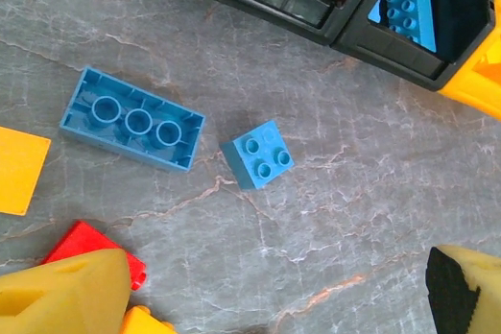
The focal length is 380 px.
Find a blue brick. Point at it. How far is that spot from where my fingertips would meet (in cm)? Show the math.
Where the fingertips would meet: pixel (275, 267), depth ~ 9.4 cm
Blue brick: pixel (408, 2), depth ~ 31.7 cm
Forward = object depth - fingertip depth = 31.7 - 9.4 = 22.3 cm
Right of the fingertips ~ 11.5 cm
Down from the fingertips ~ -14.1 cm
Distance = sqrt(forward**2 + right**2 + down**2) = sqrt(22.3**2 + 11.5**2 + (-14.1)**2) = 28.8 cm
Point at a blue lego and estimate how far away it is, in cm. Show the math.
Pixel: (257, 155)
Opposite edges: (233, 170), (284, 145)
Apparent size = sqrt((284 - 233)**2 + (170 - 145)**2) = 57 px
Actual size ~ 3.5 cm
Distance = focal length * actual size / apparent size = 380 * 3.5 / 57 = 23.3 cm
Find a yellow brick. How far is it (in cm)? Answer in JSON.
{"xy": [5, 157], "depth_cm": 14.6}
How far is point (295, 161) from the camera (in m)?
0.261
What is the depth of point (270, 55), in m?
0.265
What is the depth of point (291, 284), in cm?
24.3
